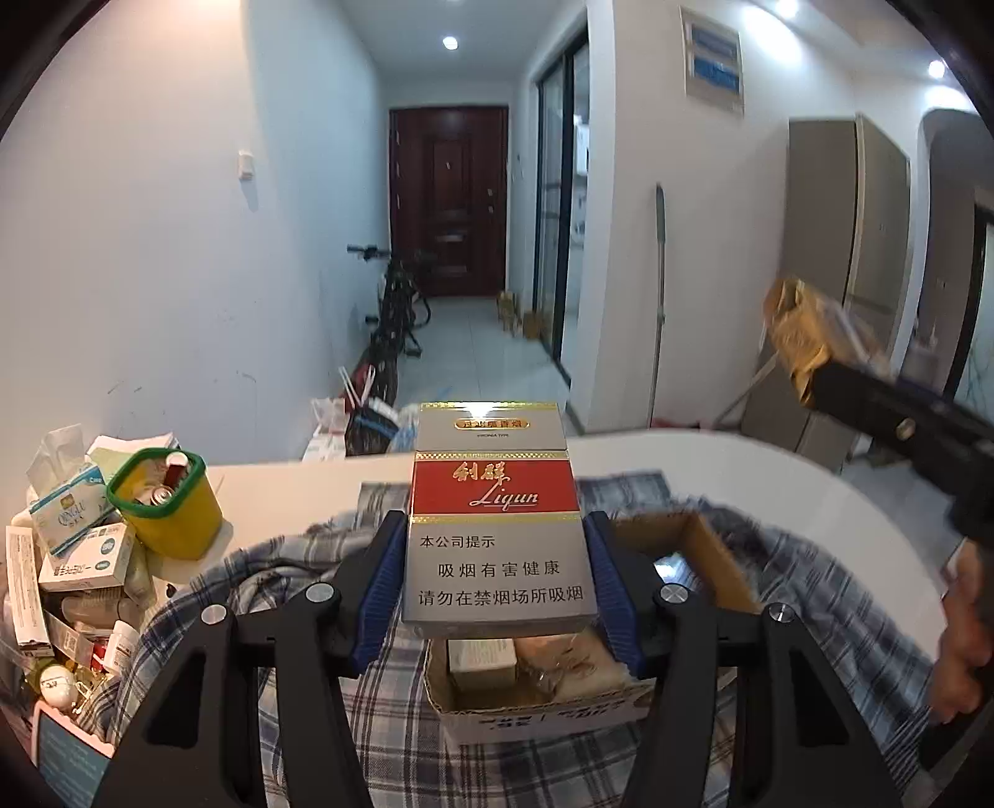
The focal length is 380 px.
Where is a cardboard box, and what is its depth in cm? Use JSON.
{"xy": [498, 562], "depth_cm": 10.3}
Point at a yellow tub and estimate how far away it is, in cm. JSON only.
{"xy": [181, 528], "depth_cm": 28.0}
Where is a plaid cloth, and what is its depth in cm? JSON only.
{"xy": [395, 719], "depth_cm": 20.9}
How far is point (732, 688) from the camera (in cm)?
20.1
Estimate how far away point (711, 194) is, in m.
1.193
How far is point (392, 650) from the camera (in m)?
0.261
